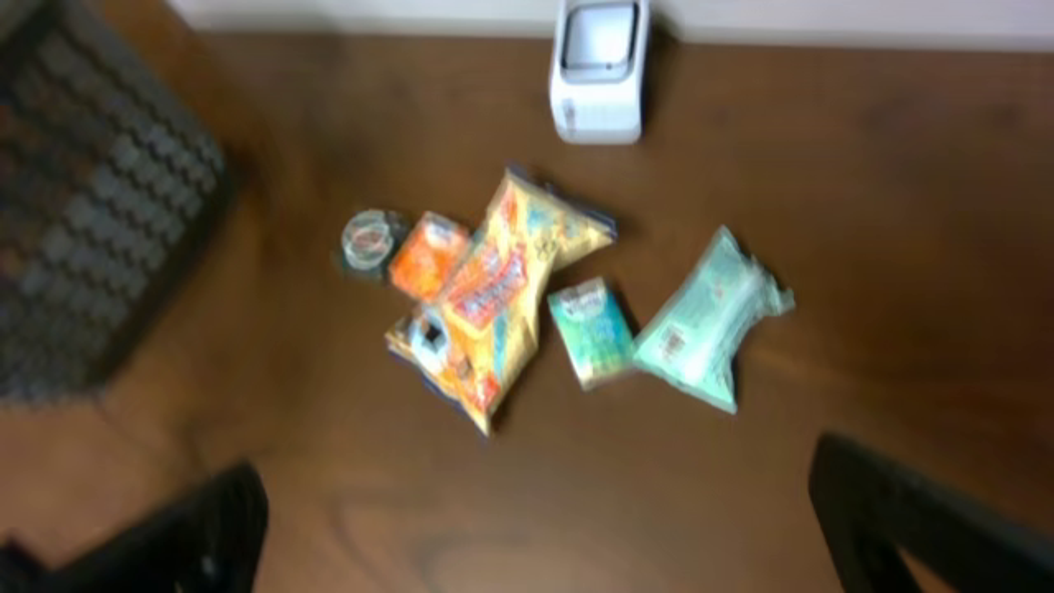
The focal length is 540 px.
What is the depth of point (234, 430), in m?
0.528
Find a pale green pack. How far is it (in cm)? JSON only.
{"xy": [730, 295], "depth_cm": 40.4}
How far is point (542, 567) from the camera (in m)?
0.398
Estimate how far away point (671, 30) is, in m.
0.581
